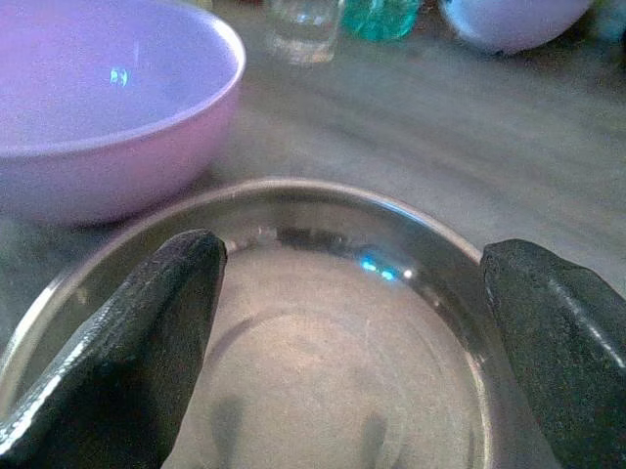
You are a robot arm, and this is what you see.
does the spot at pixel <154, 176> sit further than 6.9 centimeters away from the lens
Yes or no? yes
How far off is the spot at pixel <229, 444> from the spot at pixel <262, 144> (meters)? 0.162 meters
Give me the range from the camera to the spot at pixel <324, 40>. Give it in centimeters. 30.6 centimeters
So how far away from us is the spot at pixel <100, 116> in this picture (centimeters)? 20.8 centimeters
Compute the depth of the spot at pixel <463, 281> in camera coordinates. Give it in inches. 6.1 inches
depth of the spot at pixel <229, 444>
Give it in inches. 4.7 inches
